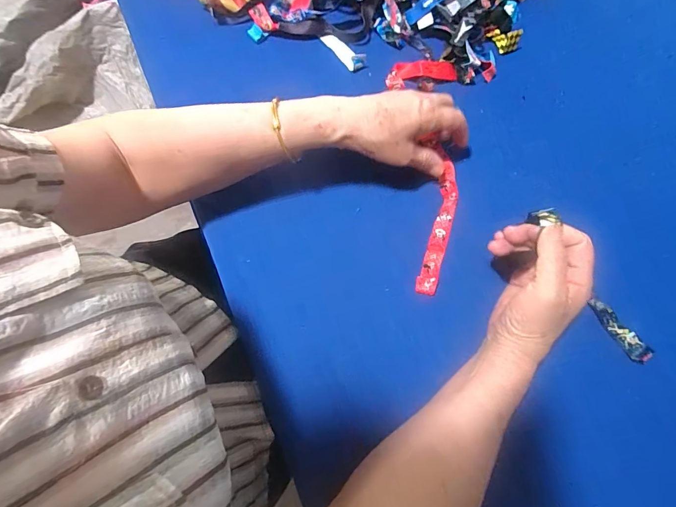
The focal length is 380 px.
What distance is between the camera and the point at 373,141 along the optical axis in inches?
14.23

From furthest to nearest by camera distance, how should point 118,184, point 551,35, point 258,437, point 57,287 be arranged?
point 551,35 → point 258,437 → point 118,184 → point 57,287

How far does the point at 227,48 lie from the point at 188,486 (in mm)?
510

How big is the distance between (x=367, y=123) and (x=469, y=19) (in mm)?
244

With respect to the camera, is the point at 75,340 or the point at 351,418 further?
the point at 351,418

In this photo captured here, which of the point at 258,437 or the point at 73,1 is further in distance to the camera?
the point at 73,1

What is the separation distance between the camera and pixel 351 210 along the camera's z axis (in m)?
0.44

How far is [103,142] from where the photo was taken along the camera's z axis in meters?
0.33

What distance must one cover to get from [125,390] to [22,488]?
5.7cm

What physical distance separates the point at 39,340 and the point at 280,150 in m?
0.24

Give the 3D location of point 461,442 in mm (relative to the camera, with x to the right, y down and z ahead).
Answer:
(105, 158, 319)

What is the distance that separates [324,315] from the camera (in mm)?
440

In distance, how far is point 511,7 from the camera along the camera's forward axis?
1.634 feet

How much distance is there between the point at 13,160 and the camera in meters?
0.25

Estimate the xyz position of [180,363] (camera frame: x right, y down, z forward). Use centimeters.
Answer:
(-10.2, 7.1, 25.7)

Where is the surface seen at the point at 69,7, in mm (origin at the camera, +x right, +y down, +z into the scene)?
(-813, -752, 1175)

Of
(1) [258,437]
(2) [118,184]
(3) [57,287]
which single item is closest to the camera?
(3) [57,287]

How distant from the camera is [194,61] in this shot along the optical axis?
533 millimetres

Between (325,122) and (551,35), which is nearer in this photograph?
(325,122)

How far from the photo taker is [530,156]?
20.04 inches

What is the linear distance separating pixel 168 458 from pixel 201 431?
0.97 inches

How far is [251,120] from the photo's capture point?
1.166ft

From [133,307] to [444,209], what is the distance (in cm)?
32.2
